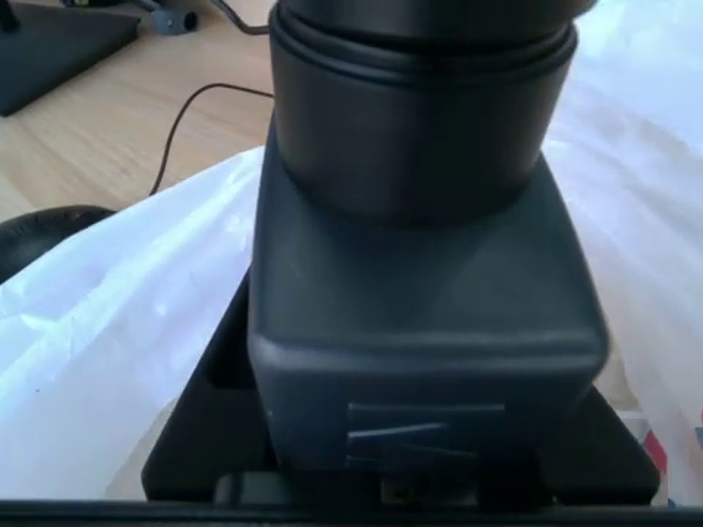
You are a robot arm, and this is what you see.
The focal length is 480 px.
the spot at pixel 577,365 further from lens than the spot at pixel 98,76
True or false?
=> false
Say the depth of the spot at pixel 494,246. No need to be exact. Reply in plain English.
=> The spot at pixel 494,246 is at a depth of 6 centimeters.
the depth at the scanner near 421,293? No need to be exact. Reply in plain English.
=> The distance between the camera and the scanner near 421,293 comes out to 6 centimeters.
From the spot at pixel 339,217, how far is the spot at pixel 293,167? No need to be exact. Reply in plain English.
=> The actual distance between the spot at pixel 339,217 and the spot at pixel 293,167 is close to 1 centimeter.
How far away does the spot at pixel 462,413 sit from the point where this was shot? No need to be exact. Reply in plain English.
=> In this image, the depth of the spot at pixel 462,413 is roughly 6 centimeters.
Tell me the distance from the viewpoint to the spot at pixel 339,217. No need to be exact. Reply in plain English.
=> The estimated depth of the spot at pixel 339,217 from the camera is 6 centimeters.
How far off is the spot at pixel 467,426 from whoever took this picture? No need to be exact. Reply in plain English.
=> The z-distance from the camera to the spot at pixel 467,426 is 6 centimeters.
The spot at pixel 293,167 — depth? No need to be exact. Reply in plain English.
=> Along the camera's viewing axis, the spot at pixel 293,167 is 7 centimeters out.
